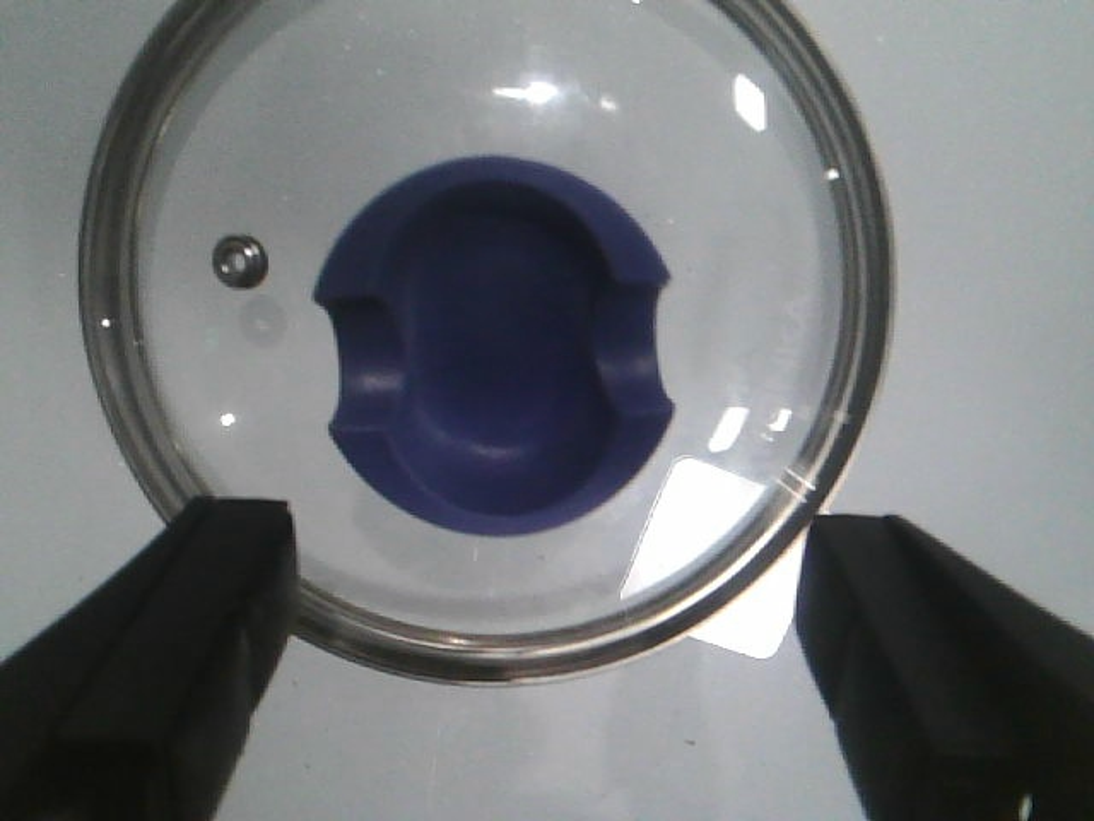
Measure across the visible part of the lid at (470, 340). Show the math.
True span ≈ 17.7 cm
Opposite edges: (86, 340), (884, 340)
Span in pixels = 884 - 86 = 798 px
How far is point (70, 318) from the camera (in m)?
0.182
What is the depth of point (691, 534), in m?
0.200
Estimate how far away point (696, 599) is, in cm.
20.1
